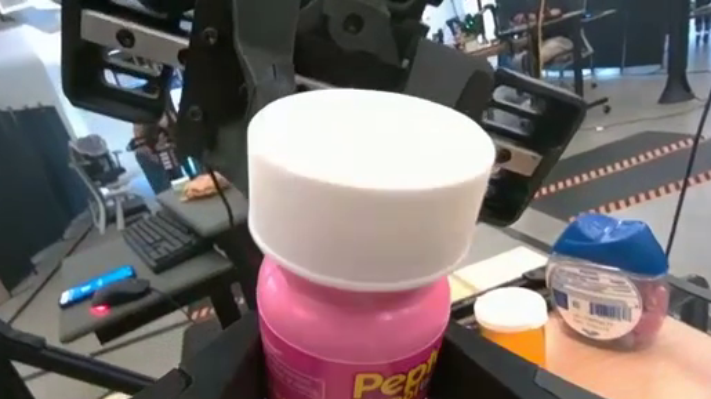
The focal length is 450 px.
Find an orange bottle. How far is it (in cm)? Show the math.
Pixel: (511, 323)
Endpoints: (477, 323), (544, 327)
Span in pixels = √((544 − 477)² + (327 − 323)²) = 67 px
True span ≈ 4.2 cm
Depth = focal length × true span / span in pixels = 450 × 4.2 / 67 = 28.2 cm
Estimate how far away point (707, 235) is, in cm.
204.1
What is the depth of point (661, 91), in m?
3.989
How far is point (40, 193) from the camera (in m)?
4.365
